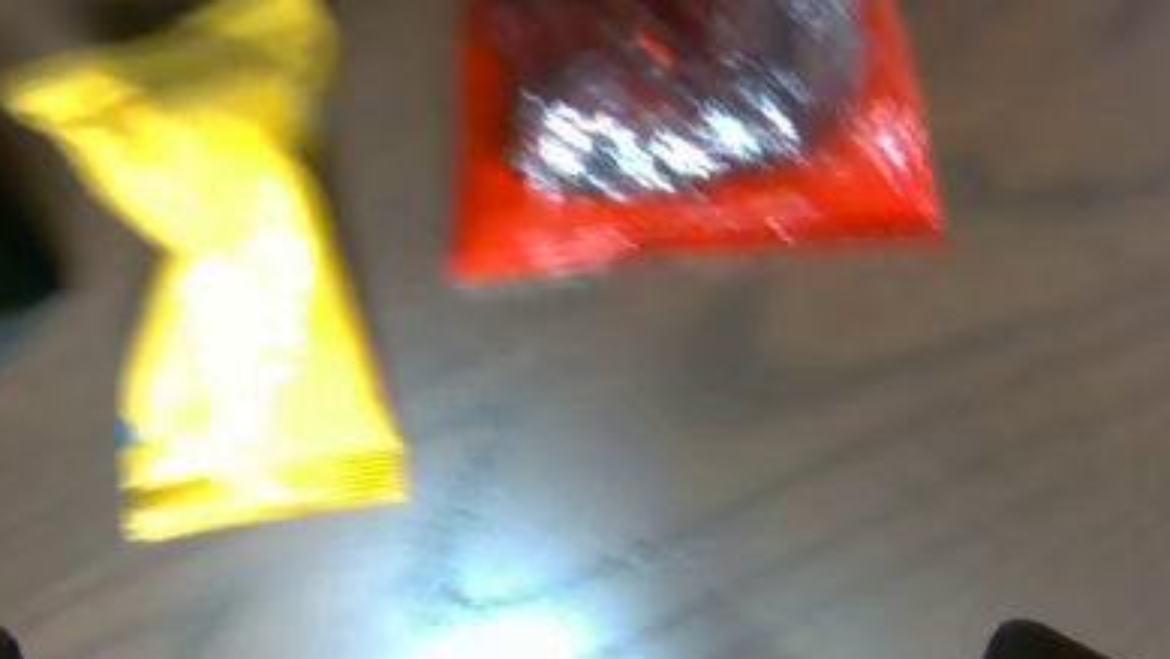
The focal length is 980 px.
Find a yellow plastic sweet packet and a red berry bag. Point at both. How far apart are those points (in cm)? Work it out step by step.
Yellow plastic sweet packet: pixel (263, 440), depth: about 23.3 cm
Red berry bag: pixel (696, 121), depth: about 20.7 cm
Gap across the image: about 12.1 cm
Depth gap = 23.3 - 20.7 = 2.6 cm
Straight-line distance = sqrt(gap across the image^2 + depth gap^2) = sqrt(12.1^2 + 2.6^2) = 12.4 cm
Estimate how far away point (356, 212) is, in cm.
24.2
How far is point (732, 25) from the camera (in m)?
0.20
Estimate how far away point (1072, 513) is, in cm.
26.1
